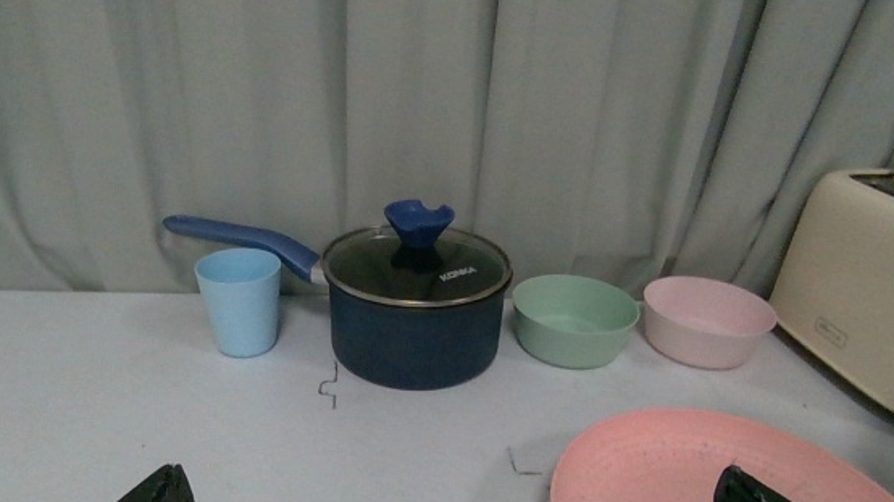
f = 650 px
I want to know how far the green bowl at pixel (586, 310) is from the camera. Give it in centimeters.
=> 65.9 cm.
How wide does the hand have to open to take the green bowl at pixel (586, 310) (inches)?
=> About 4.5 in, judging by the image.
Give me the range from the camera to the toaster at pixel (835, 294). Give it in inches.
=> Roughly 22.9 in.
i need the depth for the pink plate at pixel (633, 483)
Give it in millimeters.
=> Roughly 448 mm from the viewpoint.
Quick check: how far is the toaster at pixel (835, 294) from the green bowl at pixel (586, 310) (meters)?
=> Somewhere around 0.218 m.
